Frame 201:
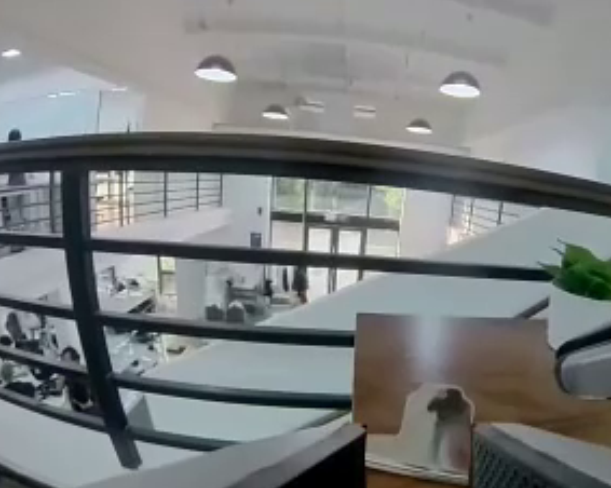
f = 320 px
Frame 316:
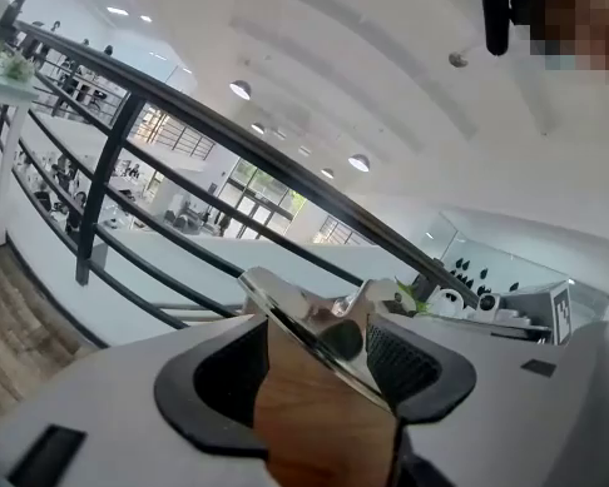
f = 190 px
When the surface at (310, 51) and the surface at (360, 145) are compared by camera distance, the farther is the surface at (360, 145).
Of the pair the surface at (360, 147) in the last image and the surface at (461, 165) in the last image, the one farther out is the surface at (360, 147) in the last image.
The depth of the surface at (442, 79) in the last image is 1.83 metres.
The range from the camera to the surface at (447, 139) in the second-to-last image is 5.59 metres.
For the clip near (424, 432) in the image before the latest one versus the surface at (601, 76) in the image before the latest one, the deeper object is the surface at (601, 76) in the image before the latest one.
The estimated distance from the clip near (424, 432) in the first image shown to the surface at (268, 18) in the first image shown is 5.77 metres.
